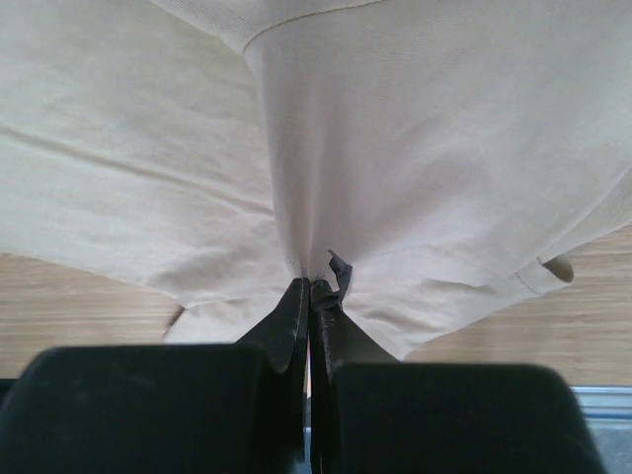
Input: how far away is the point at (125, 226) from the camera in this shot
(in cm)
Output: 27 centimeters
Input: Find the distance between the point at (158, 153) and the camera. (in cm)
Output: 23 centimeters
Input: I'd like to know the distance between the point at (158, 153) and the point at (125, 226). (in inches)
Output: 3 inches
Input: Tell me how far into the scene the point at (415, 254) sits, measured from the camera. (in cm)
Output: 26 centimeters
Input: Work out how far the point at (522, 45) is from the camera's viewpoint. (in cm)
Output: 17 centimeters
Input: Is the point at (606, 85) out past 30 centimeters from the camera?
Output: no
